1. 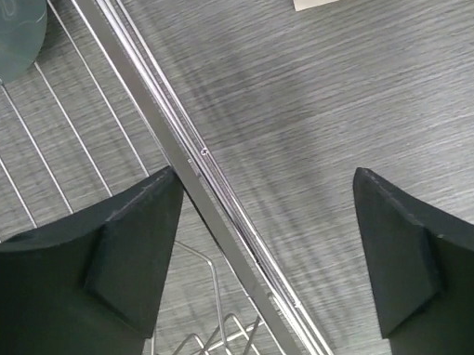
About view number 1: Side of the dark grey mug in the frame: left.
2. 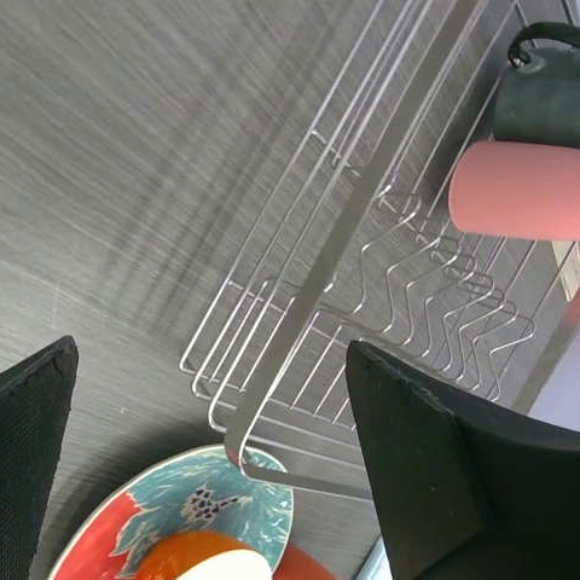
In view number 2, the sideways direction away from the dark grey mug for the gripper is left.
